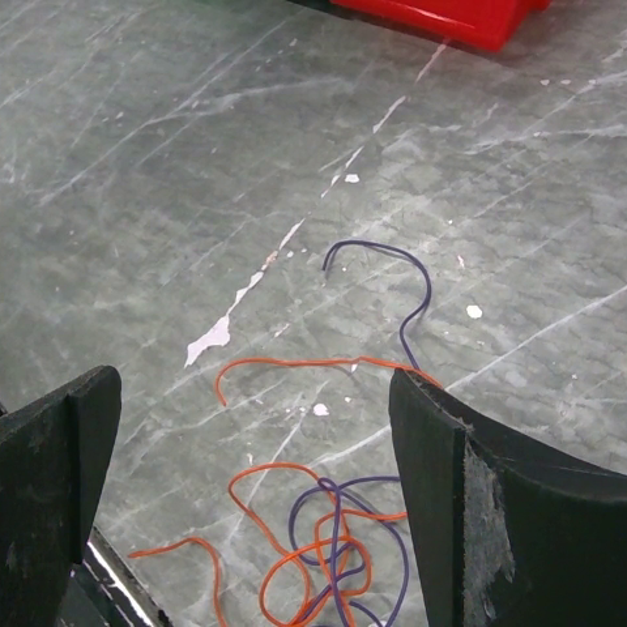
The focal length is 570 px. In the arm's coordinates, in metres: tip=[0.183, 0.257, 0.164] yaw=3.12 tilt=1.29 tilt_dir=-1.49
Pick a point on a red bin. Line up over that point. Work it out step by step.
Red bin: pixel (482, 29)
Spot straight below the gripper: (371, 463)
Error right in the picture ≈ 0.085 m
Error up in the picture ≈ 0.224 m
Picture right, in the arm's axes = (cos(yaw), sin(yaw)) = (cos(3.12), sin(3.12)) = (-1.000, 0.022)
Picture up, in the arm's axes = (-sin(yaw), cos(yaw)) = (-0.022, -1.000)
Move = error right · picture right + error up · picture up = 0.085 · (-1.000, 0.022) + 0.224 · (-0.022, -1.000) = (-0.090, -0.222) m
Goal = tip + move = (0.183, 0.257) + (-0.090, -0.222) = (0.093, 0.035) m
Distance to move = √((-0.090)² + (-0.222)²) = 0.240 m
Lined up already (within 0.02 m)? 0.240 ≥ 0.02, so no
